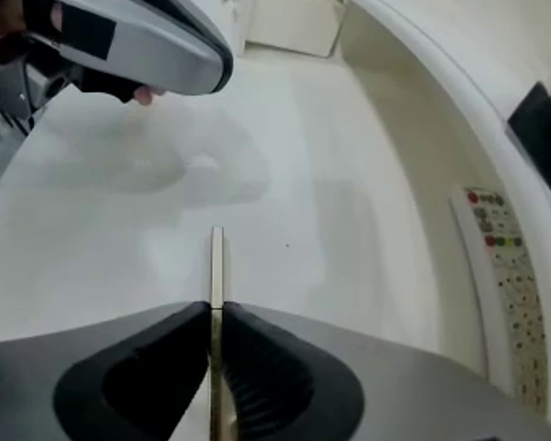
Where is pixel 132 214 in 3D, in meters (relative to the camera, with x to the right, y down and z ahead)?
(-0.086, -0.001, 0.131)

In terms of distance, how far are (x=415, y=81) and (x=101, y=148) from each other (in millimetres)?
328

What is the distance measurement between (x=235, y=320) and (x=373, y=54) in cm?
29.4

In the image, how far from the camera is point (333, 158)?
0.583ft

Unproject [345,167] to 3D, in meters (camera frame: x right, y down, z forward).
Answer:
(0.051, -0.037, 0.175)

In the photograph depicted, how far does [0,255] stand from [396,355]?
25.6cm

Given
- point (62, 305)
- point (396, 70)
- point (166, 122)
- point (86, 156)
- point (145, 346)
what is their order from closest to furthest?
point (145, 346)
point (62, 305)
point (86, 156)
point (166, 122)
point (396, 70)

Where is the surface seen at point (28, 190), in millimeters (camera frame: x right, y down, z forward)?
(-174, -15, 118)

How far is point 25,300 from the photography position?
9.3cm

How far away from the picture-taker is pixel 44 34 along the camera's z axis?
0.059m

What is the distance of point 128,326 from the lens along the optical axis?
11.7 cm

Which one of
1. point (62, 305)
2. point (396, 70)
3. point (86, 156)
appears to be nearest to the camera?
point (62, 305)

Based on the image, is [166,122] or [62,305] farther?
[166,122]

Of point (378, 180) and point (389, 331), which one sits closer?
point (389, 331)

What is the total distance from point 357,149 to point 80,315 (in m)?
0.212

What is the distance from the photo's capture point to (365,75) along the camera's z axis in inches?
9.43

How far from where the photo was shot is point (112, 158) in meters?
0.144

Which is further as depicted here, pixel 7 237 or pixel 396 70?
pixel 396 70

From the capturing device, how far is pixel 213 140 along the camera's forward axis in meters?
0.167

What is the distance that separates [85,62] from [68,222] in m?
0.099

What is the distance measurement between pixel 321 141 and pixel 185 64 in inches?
4.82

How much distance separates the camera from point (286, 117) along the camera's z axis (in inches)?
7.46

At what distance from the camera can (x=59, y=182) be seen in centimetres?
12.7
